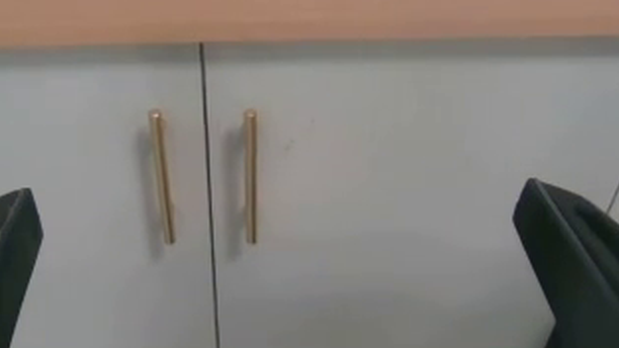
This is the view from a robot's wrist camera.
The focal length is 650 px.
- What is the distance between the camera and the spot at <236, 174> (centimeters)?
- about 61.1 centimeters
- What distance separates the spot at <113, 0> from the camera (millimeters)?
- about 541 millimeters
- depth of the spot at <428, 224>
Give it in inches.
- about 26.5 inches
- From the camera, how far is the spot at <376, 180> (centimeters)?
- about 63.1 centimeters
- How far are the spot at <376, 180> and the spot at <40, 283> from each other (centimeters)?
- about 37.4 centimeters
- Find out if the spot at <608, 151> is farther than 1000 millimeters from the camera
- no
